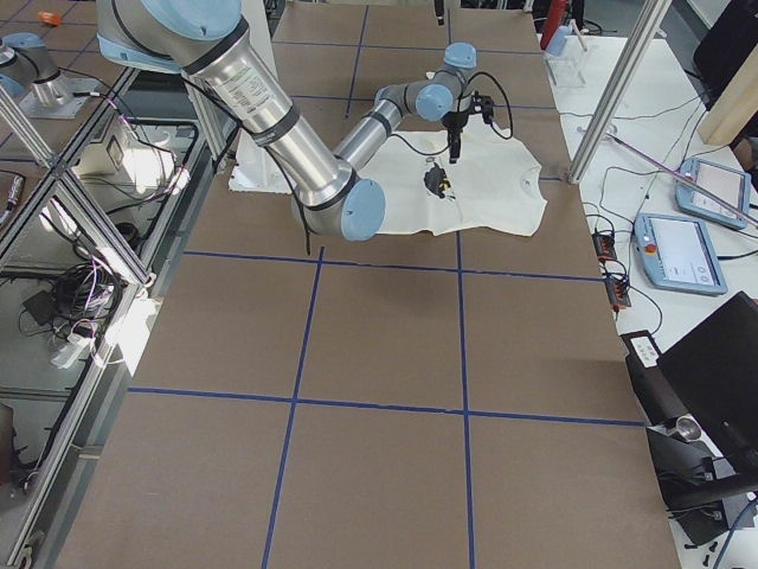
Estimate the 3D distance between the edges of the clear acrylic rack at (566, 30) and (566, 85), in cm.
23.7
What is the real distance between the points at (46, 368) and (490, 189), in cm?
191.9
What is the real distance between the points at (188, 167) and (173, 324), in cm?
170.0
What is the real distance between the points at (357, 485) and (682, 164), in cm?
163.7
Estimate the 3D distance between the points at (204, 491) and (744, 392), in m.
1.08
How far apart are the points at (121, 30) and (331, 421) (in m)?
0.81
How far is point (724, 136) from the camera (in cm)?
168.7
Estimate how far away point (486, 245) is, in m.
1.29
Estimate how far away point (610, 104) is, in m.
1.20
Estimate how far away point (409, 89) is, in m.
1.05
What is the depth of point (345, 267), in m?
1.24
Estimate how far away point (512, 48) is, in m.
1.96
